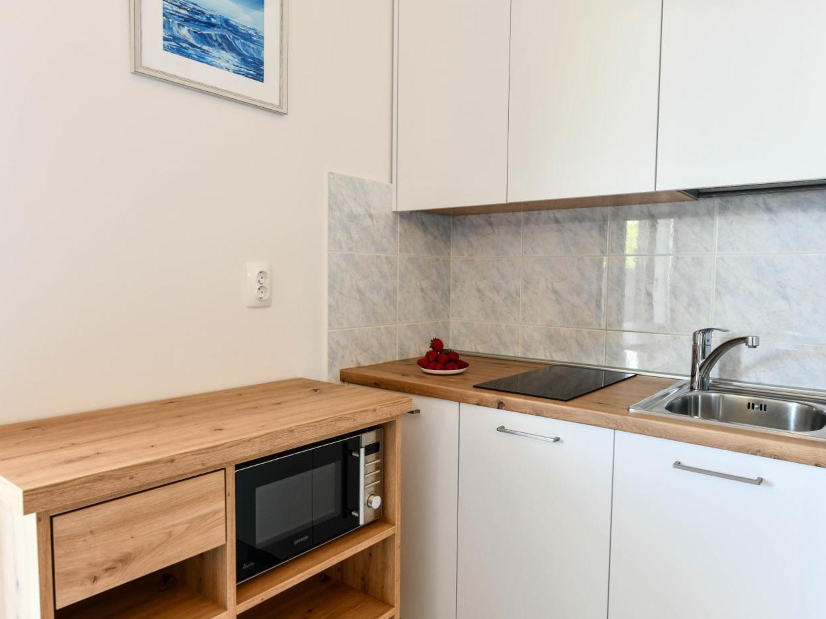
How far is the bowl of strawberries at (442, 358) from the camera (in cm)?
204.7
